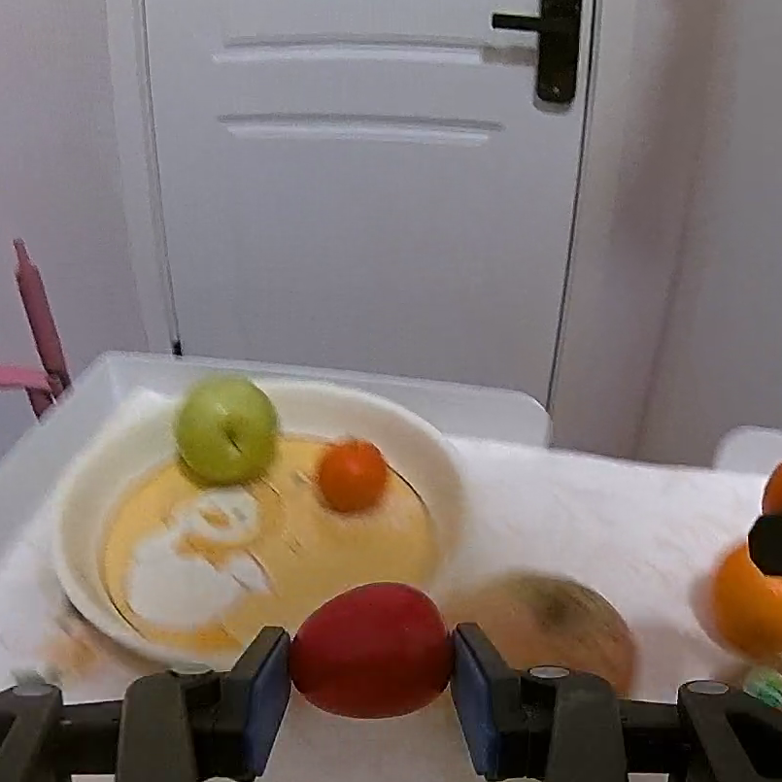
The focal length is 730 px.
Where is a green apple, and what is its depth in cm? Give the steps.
Pixel: (228, 425)
Opposite edges: (226, 376), (226, 484)
Size in the image = 484 − 376 = 108 px
Physical size ≈ 5.5 cm
Depth = focal length × physical size ÷ size in the image = 730 × 5.5 ÷ 108 = 37.2 cm
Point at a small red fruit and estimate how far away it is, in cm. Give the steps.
Pixel: (374, 654)
Opposite edges: (354, 589), (383, 717)
Size in the image = √((383 − 354)² + (717 − 589)²) = 131 px
Physical size ≈ 2.7 cm
Depth = focal length × physical size ÷ size in the image = 730 × 2.7 ÷ 131 = 15.0 cm
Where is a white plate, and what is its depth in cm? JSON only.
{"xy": [315, 408], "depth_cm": 40.3}
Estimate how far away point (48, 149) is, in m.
0.97
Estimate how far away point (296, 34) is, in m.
1.03
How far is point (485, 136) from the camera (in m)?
1.08
